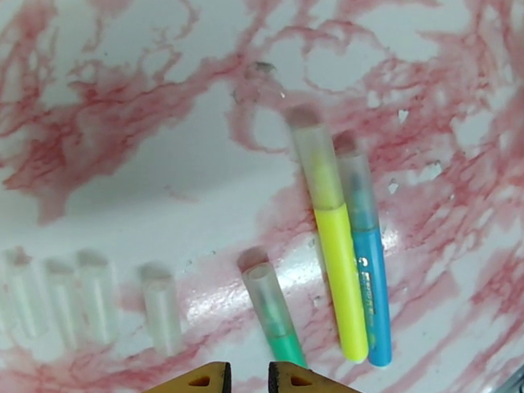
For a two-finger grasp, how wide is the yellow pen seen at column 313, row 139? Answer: 1.4 cm.
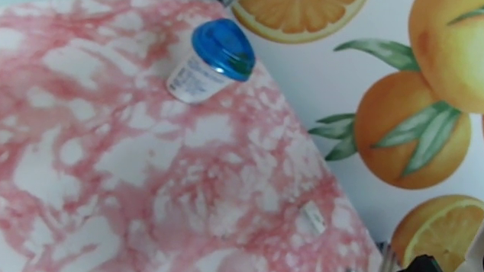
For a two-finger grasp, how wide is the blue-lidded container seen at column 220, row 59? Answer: 11.8 cm.
